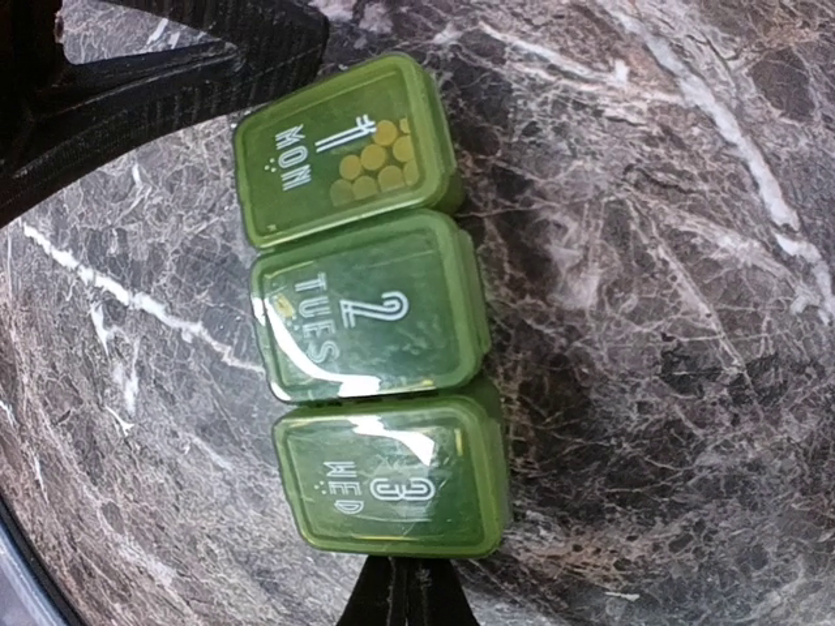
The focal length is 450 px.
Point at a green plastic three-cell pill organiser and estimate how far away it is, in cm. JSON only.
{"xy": [369, 307], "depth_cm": 7.3}
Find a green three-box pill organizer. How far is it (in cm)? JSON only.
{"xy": [372, 333], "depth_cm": 7.3}
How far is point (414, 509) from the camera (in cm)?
7.0
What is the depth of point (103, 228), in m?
0.134
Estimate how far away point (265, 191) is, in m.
0.078
